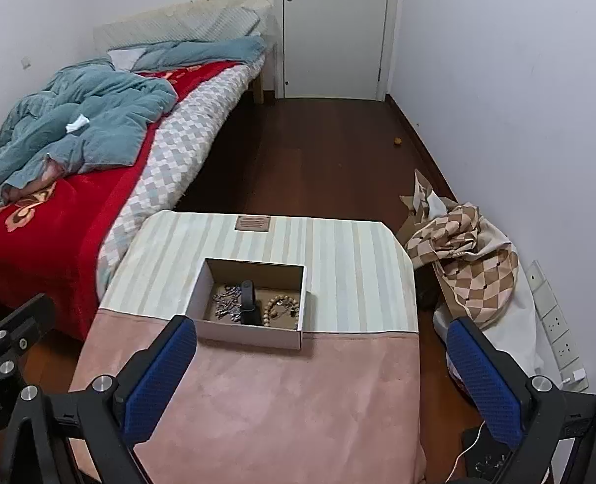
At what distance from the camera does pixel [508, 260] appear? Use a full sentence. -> From the viewpoint of this photo, pixel [508, 260] is 29.9 in away.
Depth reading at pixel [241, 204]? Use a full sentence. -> The depth of pixel [241, 204] is 56.7 in.
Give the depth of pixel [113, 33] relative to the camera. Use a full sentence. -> In camera coordinates, pixel [113, 33] has a depth of 69.0 in.
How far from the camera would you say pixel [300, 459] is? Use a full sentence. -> From where the picture was taken, pixel [300, 459] is about 13.8 in away.
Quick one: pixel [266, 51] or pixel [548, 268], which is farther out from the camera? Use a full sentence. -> Of pixel [548, 268] and pixel [266, 51], the more remote from the camera is pixel [266, 51].
